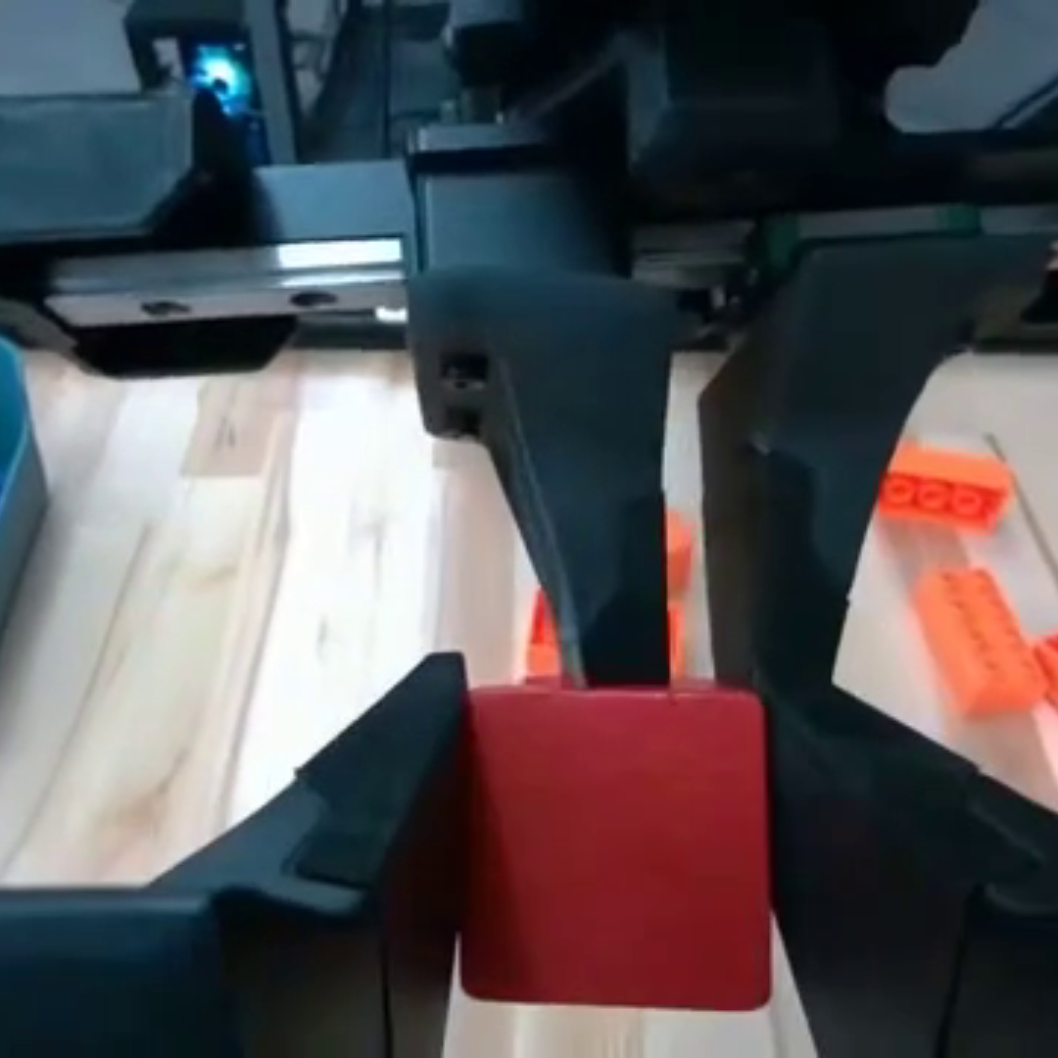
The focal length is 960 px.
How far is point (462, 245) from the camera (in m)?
0.109
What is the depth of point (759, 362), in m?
0.120
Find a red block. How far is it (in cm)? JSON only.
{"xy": [615, 915], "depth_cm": 8.9}
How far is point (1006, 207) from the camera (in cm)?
12.0
